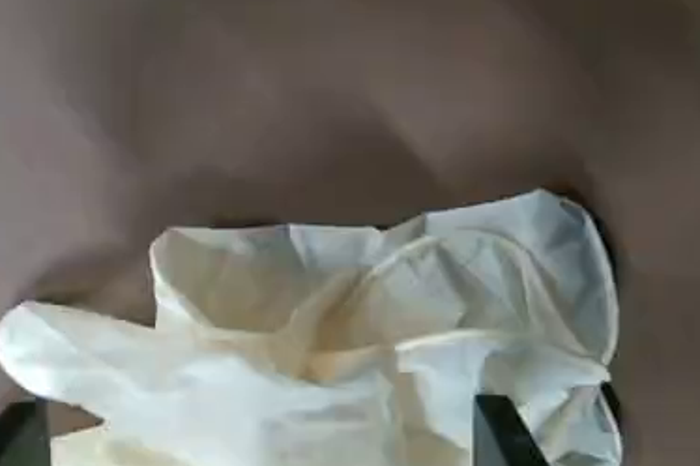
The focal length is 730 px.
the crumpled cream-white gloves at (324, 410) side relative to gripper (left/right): right
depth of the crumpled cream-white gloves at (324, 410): 6 in
